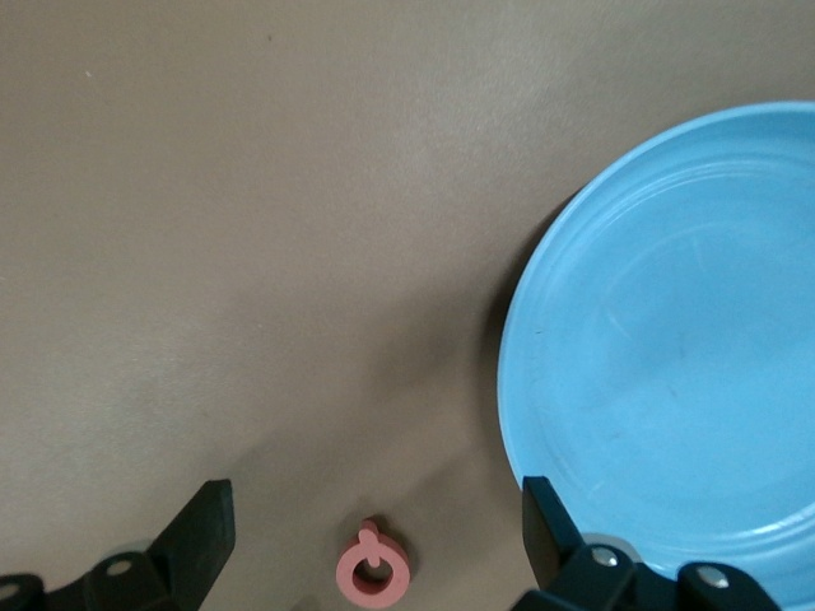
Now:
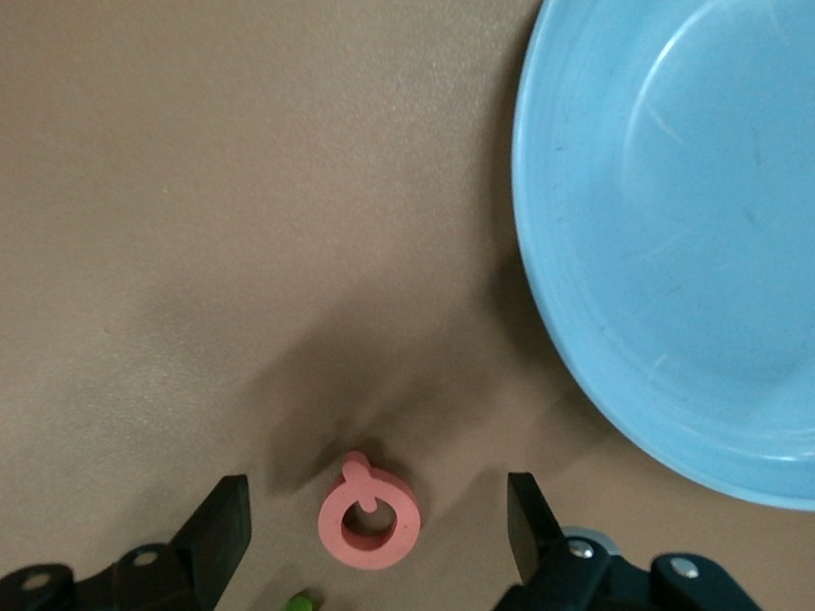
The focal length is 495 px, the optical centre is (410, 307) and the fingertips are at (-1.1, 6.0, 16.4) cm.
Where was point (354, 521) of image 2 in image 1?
[362, 570]
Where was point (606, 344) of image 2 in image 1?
[559, 470]
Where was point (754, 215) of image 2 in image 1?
[676, 393]
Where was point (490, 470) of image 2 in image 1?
[465, 546]
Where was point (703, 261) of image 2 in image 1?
[637, 420]
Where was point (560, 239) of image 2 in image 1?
[533, 394]
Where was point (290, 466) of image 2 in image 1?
[321, 524]
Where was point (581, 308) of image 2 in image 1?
[541, 444]
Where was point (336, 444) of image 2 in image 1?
[357, 513]
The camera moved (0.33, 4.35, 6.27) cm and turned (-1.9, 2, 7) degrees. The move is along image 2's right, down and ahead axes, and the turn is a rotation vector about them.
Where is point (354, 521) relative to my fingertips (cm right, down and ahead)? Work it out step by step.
Match in image 1: (362, 570)
Lens distortion: small
Corrected for the turn = (362, 570) rotated by (1.9, -2, -7) degrees = (377, 555)
Disparity in y = 555 - 521 = 34 px
Pixels from centre = 555 - 307 = 248 px
Depth = (focal length · move down - pixels from centre · move ahead) / disparity = (495 · 4.35 - 248 · 6.27) / 34 = (2153.25 - 1554.96) / 34 = 598.29 / 34 = 17.6 cm
Right of the camera = (x - centre x) · depth / focal length = (354 - 410) · 17.6 / 495 = -2.0 cm
Down from the camera = (y - centre y) · depth / focal length = (521 - 307) · 17.6 / 495 = 7.6 cm
Offset = (right, down, depth) - fingertips = (-2.0, 7.6, 17.6) - (-1.1, 6.0, 16.4) = (-0.9, 1.6, 1.2) cm
Between the fingers? no
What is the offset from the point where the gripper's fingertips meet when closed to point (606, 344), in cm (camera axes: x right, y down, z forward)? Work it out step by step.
Match in image 1: (559, 470)
Lens distortion: small
Corrected for the turn = (559, 470) rotated by (1.9, -2, -7) degrees = (556, 433)
Disparity in y = 433 - 344 = 89 px
Pixels from centre = 433 - 307 = 126 px
Depth = (focal length · move down - pixels from centre · move ahead) / disparity = (495 · 4.35 - 126 · 6.27) / 89 = (2153.25 - 790.02) / 89 = 1363.23 / 89 = 15.3 cm
Right of the camera = (x - centre x) · depth / focal length = (606 - 410) · 15.3 / 495 = 6.1 cm
Down from the camera = (y - centre y) · depth / focal length = (344 - 307) · 15.3 / 495 = 1.1 cm
Offset = (right, down, depth) - fingertips = (6.1, 1.1, 15.3) - (-1.1, 6.0, 16.4) = (7.2, -4.9, -1.1) cm
Between the fingers? no
